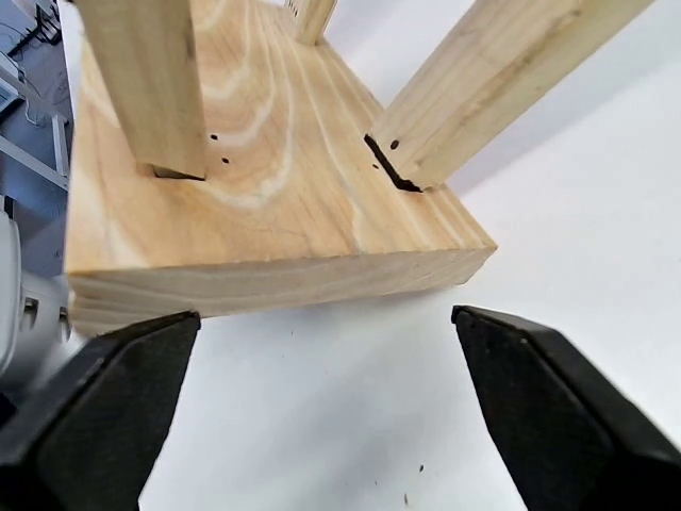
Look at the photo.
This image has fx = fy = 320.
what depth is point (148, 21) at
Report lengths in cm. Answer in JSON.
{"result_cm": 7}
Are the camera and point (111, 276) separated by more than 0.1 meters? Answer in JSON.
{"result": false}
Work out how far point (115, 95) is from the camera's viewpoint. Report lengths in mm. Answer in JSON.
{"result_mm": 79}
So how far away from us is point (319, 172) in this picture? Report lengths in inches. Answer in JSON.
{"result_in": 5}
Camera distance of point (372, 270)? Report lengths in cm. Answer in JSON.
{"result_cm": 12}
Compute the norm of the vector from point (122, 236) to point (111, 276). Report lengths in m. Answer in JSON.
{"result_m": 0.01}
